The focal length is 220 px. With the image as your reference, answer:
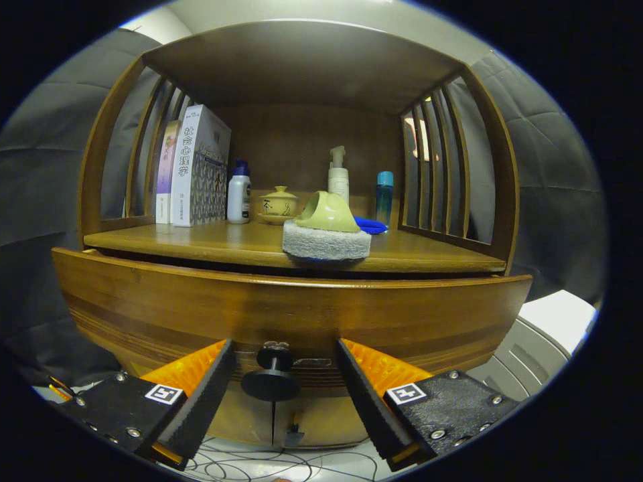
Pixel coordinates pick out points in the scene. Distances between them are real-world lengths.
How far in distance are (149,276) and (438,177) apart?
45.6 centimetres

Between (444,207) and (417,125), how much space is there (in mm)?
238

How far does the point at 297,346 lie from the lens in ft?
0.457

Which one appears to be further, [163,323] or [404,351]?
[404,351]

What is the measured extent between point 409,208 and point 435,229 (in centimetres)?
12.4

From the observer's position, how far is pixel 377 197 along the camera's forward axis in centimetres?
44.5

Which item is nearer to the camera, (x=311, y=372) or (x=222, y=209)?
(x=311, y=372)

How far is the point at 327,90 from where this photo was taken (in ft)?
1.284

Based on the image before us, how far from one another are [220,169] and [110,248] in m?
0.288

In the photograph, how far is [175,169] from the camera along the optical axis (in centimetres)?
27.5

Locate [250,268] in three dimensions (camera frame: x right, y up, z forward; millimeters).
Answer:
(-59, -26, 177)

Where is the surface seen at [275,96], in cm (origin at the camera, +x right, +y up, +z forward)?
(-9.2, 41.2, 41.7)

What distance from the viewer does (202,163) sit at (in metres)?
0.311

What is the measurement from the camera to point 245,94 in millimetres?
392

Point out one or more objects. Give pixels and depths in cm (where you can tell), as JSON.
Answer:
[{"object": "scrubbing sponge", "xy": [325, 236], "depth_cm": 16.4}, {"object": "dark knob", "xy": [272, 375]}, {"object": "drawer", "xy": [290, 314], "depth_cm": 13.5}]

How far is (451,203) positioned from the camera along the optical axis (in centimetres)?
32.5

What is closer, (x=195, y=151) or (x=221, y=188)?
(x=195, y=151)

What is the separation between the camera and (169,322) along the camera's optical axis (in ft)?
0.415
